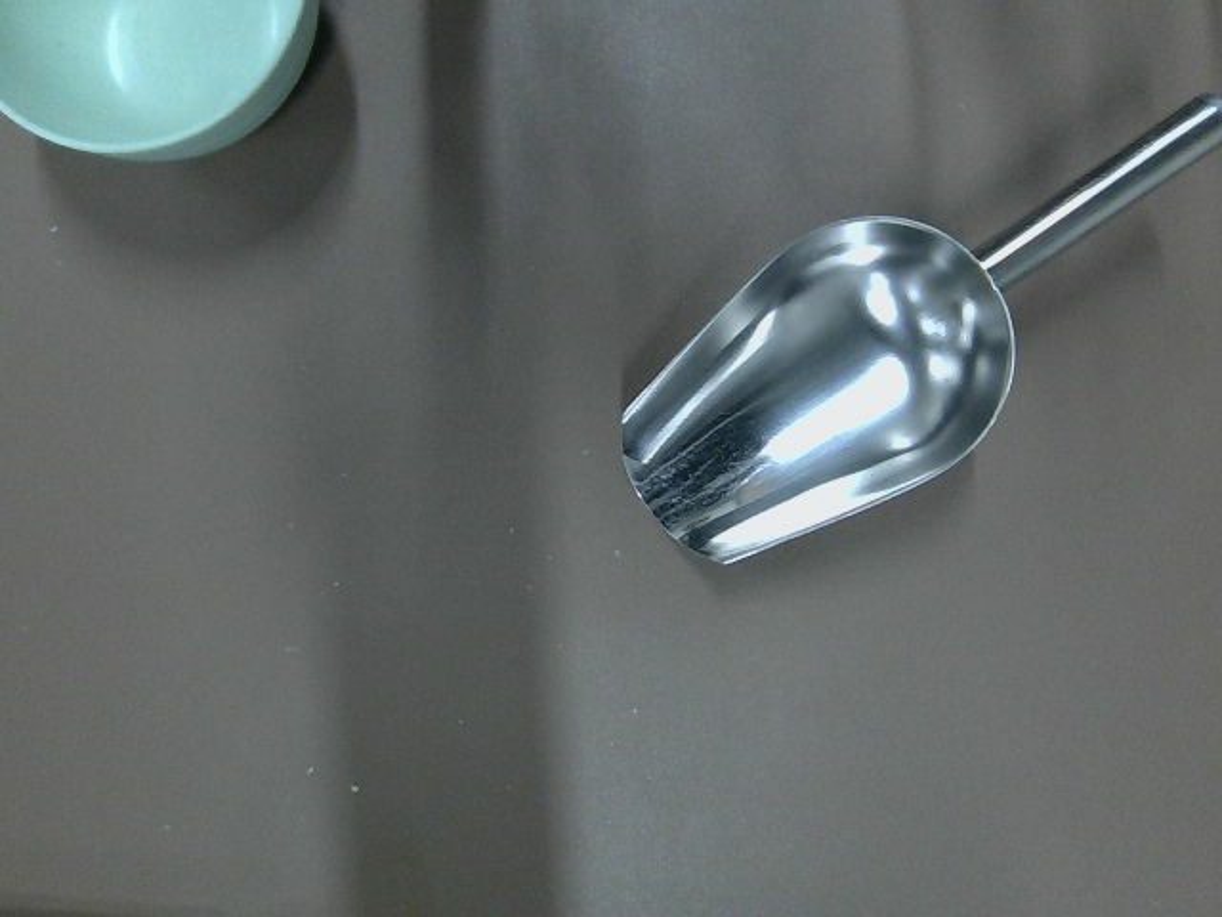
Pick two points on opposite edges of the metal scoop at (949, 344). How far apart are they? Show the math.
Real span ~ 8.1 cm
Edges: (895, 218), (986, 431)
Span in the image = sqrt((986 - 895)**2 + (431 - 218)**2) = 232 px
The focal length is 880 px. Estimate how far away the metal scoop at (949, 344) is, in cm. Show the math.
Distance = focal length * real span / span in the image = 880 * 8.1 / 232 = 30.7 cm
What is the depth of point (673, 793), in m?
0.347
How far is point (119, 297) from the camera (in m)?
0.359
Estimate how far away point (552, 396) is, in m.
0.351
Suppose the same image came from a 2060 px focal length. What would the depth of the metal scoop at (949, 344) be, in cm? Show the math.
Distance = focal length * real span / span in the image = 2060 * 8.1 / 232 = 71.9 cm
